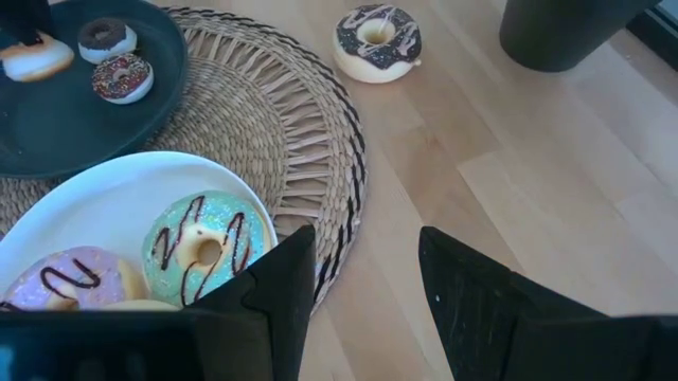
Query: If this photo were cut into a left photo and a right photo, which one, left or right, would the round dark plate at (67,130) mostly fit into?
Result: Left
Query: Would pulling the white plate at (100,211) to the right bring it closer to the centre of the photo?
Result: Yes
